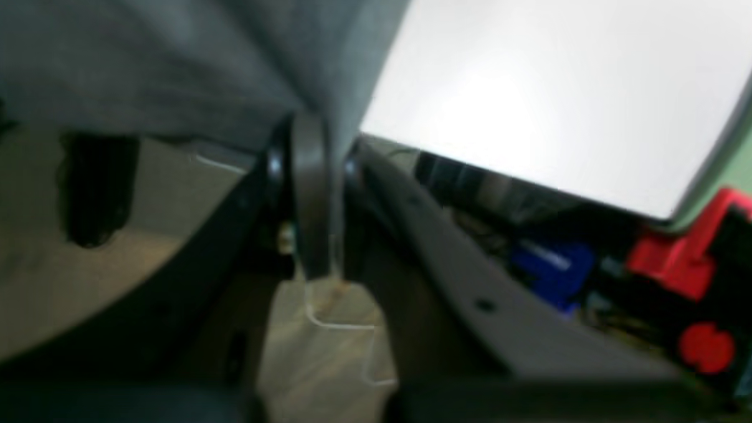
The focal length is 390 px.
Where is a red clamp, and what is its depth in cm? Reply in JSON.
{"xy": [694, 257], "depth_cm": 18.8}
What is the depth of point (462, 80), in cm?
14.3
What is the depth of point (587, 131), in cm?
16.2
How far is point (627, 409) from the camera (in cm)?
3.8
